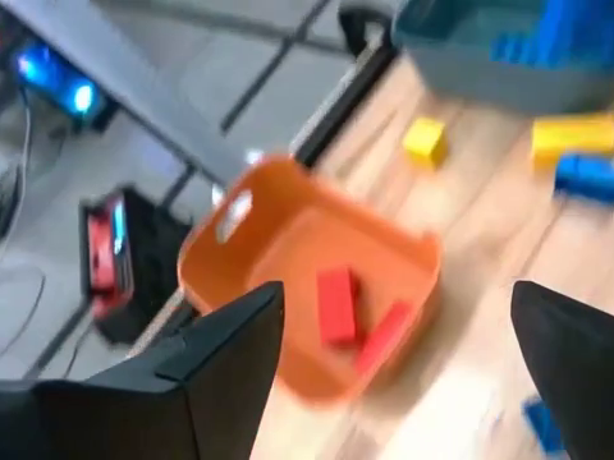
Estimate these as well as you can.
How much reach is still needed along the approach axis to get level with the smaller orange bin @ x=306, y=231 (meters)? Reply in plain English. Counting only the direction the gripper points, the smaller orange bin @ x=306, y=231 is ahead of the jaw tips by 0.295 m.
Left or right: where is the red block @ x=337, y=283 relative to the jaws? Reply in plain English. From the hand's current position, the red block @ x=337, y=283 is to the left.
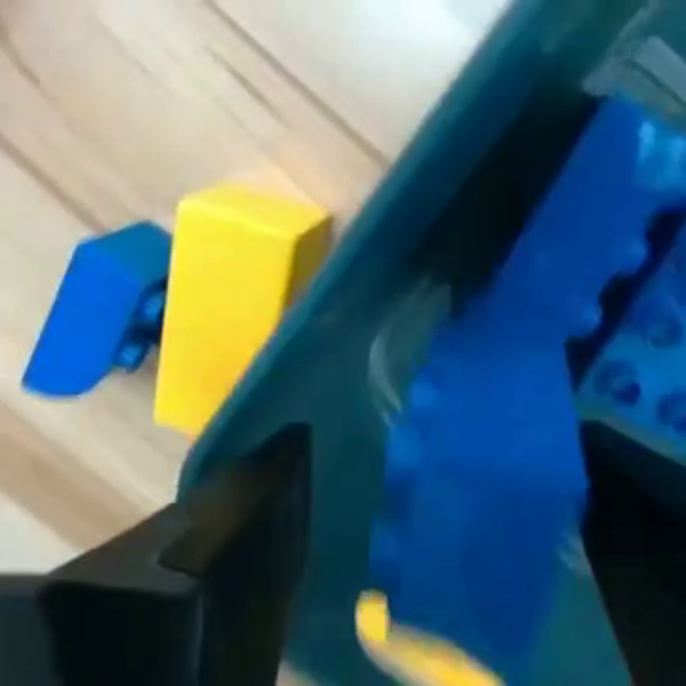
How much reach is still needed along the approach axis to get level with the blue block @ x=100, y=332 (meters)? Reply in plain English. Counting only the direction the gripper points, the blue block @ x=100, y=332 is ahead of the jaw tips by 0.050 m.
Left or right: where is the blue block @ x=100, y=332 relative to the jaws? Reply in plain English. From the hand's current position, the blue block @ x=100, y=332 is to the left.
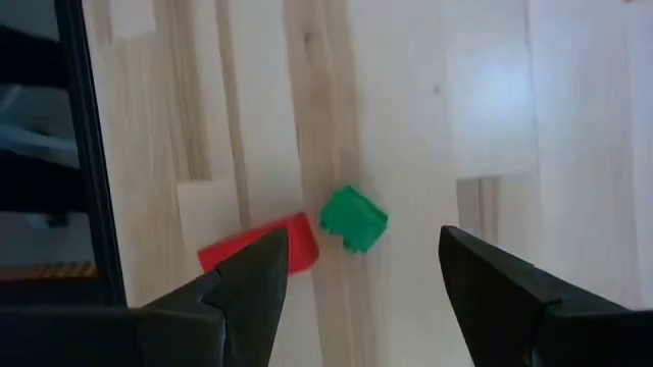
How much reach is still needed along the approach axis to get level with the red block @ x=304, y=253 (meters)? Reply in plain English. Counting only the direction the gripper points, the red block @ x=304, y=253 is ahead of the jaw tips by 0.062 m.
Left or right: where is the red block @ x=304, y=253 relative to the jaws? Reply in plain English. From the hand's current position, the red block @ x=304, y=253 is to the left.
